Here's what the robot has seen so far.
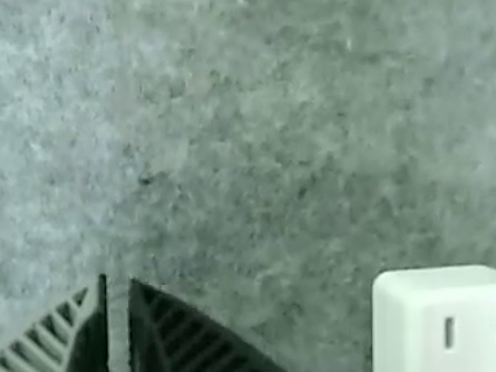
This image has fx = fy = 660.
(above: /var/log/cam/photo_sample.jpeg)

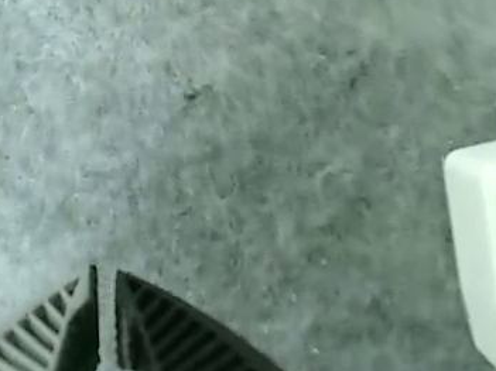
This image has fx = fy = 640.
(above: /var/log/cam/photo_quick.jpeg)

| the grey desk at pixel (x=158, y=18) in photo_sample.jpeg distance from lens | 16.1cm |
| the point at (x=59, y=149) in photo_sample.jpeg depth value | 15.3cm |
